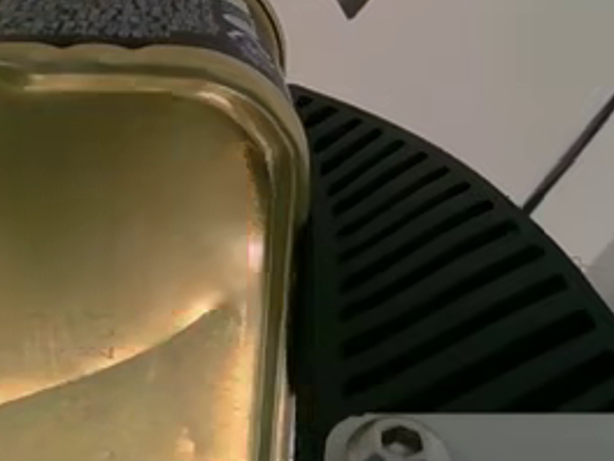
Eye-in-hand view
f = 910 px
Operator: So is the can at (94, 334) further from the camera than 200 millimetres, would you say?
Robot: No.
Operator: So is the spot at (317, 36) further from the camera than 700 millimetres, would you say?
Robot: No.
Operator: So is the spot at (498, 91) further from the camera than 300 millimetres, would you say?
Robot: Yes.
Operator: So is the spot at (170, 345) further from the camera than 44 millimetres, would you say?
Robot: Yes.
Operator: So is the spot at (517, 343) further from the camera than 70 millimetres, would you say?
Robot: Yes.
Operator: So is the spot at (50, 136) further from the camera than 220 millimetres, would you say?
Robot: No.
